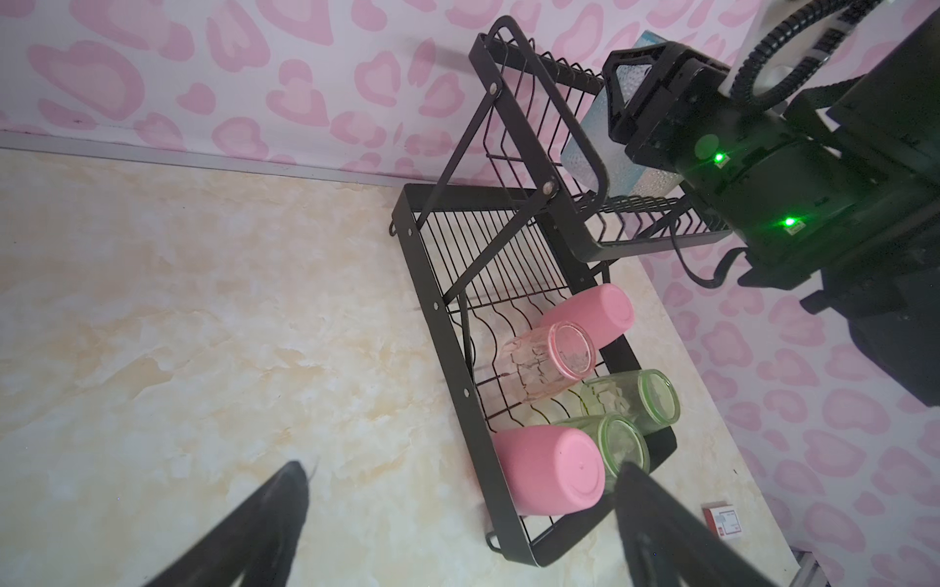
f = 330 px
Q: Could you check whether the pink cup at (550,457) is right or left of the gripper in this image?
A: right
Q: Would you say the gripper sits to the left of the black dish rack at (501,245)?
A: yes
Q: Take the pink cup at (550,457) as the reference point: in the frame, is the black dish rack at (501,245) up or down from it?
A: up
